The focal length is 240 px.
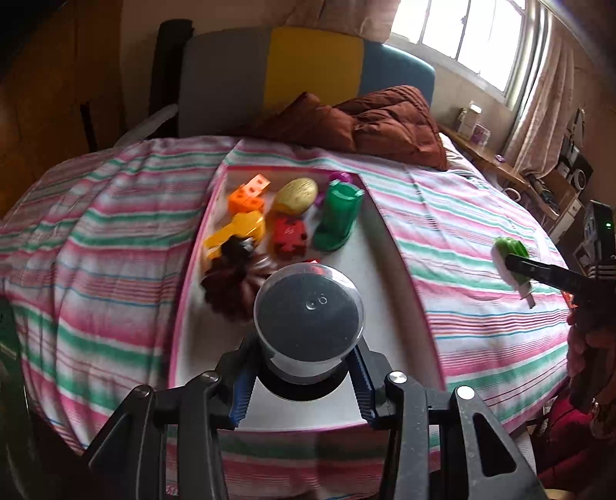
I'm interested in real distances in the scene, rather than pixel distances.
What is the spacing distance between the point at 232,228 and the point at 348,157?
12.30 inches

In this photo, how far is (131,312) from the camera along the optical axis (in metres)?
0.173

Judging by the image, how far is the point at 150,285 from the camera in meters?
0.195

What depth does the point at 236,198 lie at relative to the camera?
0.821 feet

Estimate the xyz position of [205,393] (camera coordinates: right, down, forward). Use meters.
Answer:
(-0.033, 0.042, 0.067)

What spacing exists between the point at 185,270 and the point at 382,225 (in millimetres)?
208

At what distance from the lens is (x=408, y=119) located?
0.492 metres

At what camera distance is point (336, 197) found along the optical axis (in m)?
0.217

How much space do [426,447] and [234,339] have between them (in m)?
0.155

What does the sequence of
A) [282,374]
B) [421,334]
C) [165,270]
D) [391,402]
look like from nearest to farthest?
[391,402] → [282,374] → [421,334] → [165,270]

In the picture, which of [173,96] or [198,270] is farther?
[173,96]

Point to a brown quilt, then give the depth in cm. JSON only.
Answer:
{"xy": [370, 123], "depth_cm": 44.9}

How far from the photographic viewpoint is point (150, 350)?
0.154 m

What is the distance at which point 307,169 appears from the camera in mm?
301

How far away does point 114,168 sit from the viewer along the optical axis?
1.078 ft

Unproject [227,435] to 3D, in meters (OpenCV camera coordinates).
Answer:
(-0.051, 0.114, 0.126)

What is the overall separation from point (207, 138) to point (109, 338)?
1.403 feet

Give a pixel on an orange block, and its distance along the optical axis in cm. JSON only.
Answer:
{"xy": [246, 196], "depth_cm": 25.3}

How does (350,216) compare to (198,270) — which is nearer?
(198,270)

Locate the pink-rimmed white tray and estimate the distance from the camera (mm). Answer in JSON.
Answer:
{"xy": [389, 277], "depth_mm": 227}
